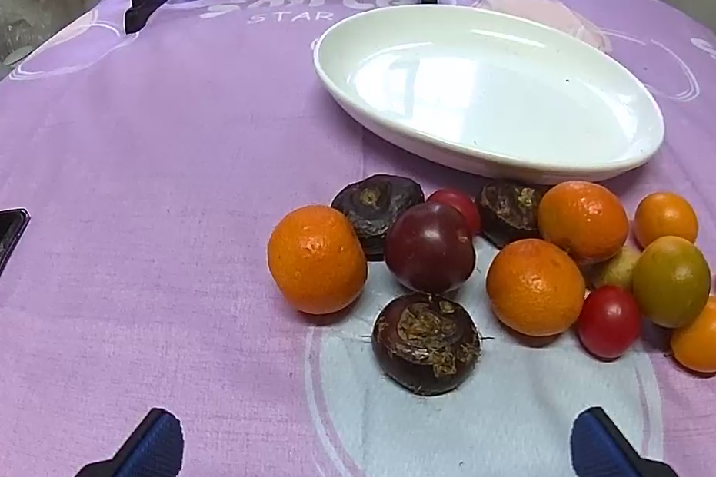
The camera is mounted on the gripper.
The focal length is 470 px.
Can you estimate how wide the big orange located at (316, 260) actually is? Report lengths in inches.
The true width of the big orange located at (316, 260) is 1.5 inches.

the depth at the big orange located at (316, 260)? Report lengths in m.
Seen from the camera, the big orange located at (316, 260) lies at a depth of 0.181 meters.

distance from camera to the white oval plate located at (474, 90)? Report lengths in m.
The estimated depth of the white oval plate located at (474, 90) from the camera is 0.330 meters.

